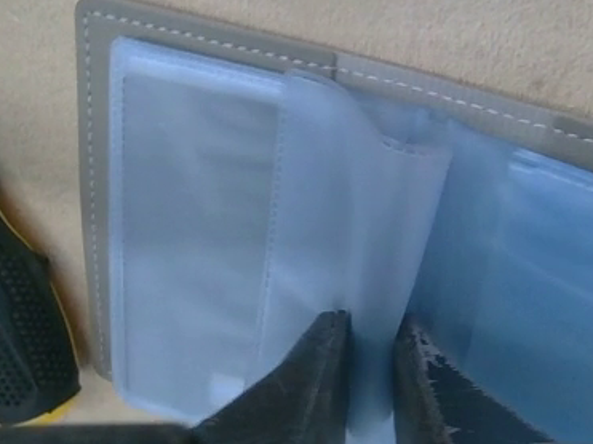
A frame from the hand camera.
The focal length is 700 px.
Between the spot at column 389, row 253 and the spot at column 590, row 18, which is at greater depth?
The spot at column 389, row 253.
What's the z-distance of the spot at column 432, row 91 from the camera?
Roughly 12.9 cm.
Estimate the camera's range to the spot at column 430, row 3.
Roughly 12.4 cm.
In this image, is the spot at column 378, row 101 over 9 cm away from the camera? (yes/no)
Yes.
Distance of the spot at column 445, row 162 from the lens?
Roughly 12.6 cm.
